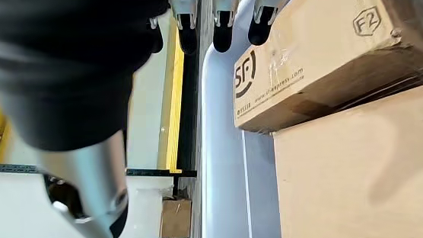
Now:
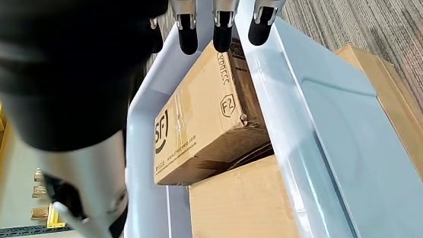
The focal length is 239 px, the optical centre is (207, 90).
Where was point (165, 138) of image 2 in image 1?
[251, 80]
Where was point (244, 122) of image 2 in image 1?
[397, 38]
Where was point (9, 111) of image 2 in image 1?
on the gripper
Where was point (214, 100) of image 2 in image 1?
[341, 20]
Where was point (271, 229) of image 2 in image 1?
[419, 172]
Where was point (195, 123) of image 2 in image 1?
[302, 55]
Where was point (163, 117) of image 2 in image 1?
[248, 59]
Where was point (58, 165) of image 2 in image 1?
on the gripper
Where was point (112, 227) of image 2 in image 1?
on the gripper
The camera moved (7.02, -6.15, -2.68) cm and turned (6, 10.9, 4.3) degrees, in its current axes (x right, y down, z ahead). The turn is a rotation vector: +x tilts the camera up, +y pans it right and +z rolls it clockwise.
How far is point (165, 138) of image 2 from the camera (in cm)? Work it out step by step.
In image 1: (251, 80)
Lens distortion: small
Corrected for the turn = (251, 80) rotated by (-6, -10.9, -4.3) degrees = (205, 104)
Shift in x = 205 - 165 = 40 px
Pixels from centre = 205 - 207 = -2 px
Depth = (focal length * move right - pixels from centre * move ahead) / shift = (239 * 7.02 - (-2) * (-2.68)) / 40 = (1677.78 - 5.36) / 40 = 1672.42 / 40 = 41.8 cm
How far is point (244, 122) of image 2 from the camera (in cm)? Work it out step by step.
In image 1: (397, 38)
Lens distortion: small
Corrected for the turn = (397, 38) rotated by (-6, -10.9, -4.3) degrees = (327, 58)
Shift in x = 327 - 244 = 83 px
Pixels from centre = 327 - 207 = 120 px
Depth = (focal length * move right - pixels from centre * move ahead) / shift = (239 * 7.02 - 120 * (-2.68)) / 83 = (1677.78 - (-321.6)) / 83 = 1999.38 / 83 = 24.1 cm
